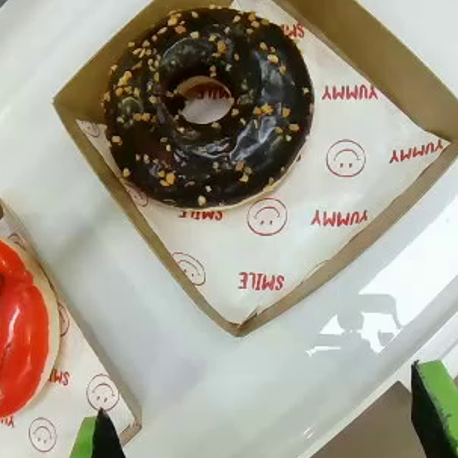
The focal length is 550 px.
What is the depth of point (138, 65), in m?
0.230
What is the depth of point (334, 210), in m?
0.229
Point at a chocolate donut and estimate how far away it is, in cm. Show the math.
Position in the image: (222, 162)
Edges: (105, 117), (312, 96)
Apparent span = √((312 - 105)² + (117 - 96)²) = 208 px
True span ≈ 8.8 cm
Distance = focal length · true span / apparent span = 550 · 8.8 / 208 = 23.3 cm
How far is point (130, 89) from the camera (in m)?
0.229
